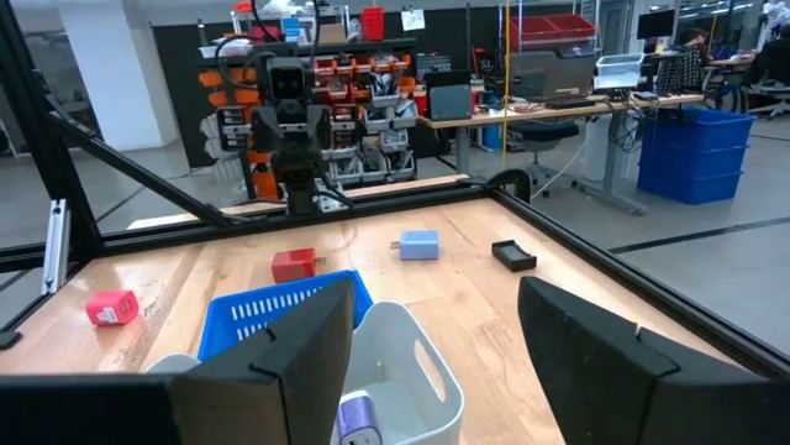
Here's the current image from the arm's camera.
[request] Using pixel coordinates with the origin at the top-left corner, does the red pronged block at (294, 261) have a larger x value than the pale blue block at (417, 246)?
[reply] no
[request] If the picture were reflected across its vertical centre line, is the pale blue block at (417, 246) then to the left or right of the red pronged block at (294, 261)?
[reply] left
